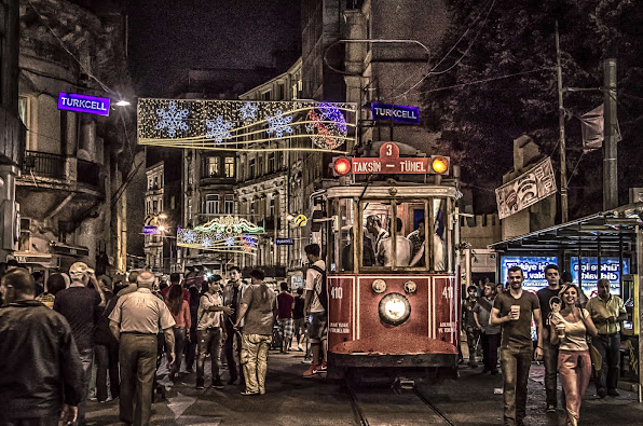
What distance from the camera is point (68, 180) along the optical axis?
3136 centimetres

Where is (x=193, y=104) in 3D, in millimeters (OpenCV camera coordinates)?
(-3031, -2583, 22667)

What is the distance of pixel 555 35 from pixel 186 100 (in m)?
12.5

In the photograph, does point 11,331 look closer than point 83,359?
Yes

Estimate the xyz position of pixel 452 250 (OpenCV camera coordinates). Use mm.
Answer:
(1978, 570, 14434)

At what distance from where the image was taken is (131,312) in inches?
437

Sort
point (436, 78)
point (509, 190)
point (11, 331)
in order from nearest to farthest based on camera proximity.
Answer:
point (11, 331), point (509, 190), point (436, 78)

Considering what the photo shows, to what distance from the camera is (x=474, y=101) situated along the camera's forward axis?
31920 mm

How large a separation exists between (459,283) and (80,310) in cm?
606

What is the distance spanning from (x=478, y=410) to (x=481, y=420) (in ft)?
3.13

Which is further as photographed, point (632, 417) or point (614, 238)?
point (614, 238)

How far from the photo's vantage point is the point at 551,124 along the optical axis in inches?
1193

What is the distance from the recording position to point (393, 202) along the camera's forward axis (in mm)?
14503

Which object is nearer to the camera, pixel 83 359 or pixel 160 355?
pixel 83 359

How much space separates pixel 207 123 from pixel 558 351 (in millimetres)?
12327

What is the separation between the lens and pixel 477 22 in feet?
108

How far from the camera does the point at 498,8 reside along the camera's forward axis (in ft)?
104

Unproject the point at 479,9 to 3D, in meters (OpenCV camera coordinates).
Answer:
(5.46, -7.04, 33.05)

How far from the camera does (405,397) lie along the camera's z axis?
1475cm

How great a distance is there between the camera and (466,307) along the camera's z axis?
2126cm

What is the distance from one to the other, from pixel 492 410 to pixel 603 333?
10.7 ft

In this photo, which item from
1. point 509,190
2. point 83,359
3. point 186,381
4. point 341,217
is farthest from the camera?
point 509,190

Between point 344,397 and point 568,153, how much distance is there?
17815mm
